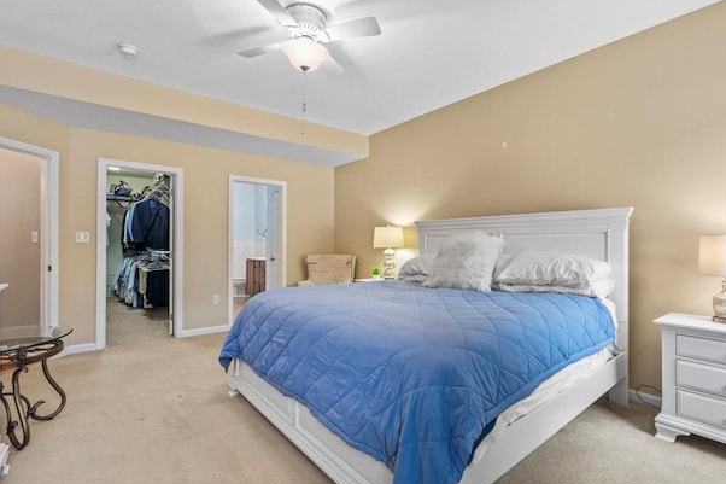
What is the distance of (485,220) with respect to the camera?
341 cm

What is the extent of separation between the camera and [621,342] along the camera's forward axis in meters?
2.52

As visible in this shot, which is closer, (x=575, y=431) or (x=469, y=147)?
(x=575, y=431)

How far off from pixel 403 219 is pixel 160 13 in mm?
3054

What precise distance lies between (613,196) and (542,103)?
3.33ft

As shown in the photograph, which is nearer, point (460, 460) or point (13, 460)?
point (460, 460)

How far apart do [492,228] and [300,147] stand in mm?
2530

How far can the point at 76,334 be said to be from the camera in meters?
3.70

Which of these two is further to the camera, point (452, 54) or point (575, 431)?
point (452, 54)

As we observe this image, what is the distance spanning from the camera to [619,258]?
100 inches

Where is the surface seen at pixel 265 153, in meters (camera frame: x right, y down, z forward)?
(-1.29, -1.17, 4.79)

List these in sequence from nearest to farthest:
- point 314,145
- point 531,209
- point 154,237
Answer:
1. point 531,209
2. point 314,145
3. point 154,237

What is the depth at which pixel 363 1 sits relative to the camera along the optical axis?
7.42 feet

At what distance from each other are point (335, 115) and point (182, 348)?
3104 mm

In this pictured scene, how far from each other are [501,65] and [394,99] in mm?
1100

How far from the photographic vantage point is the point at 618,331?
8.29 feet

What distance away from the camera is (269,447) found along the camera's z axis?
1.98 metres

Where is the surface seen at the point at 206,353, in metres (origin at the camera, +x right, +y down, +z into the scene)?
(-1.61, 1.15, 3.70)

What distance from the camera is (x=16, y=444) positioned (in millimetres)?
1934

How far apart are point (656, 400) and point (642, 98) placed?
213cm

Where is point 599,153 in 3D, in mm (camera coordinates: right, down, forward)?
(1850, -686, 2793)

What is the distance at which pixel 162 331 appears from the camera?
4589 mm

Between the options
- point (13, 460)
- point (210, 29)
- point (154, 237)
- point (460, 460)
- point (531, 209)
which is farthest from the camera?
point (154, 237)
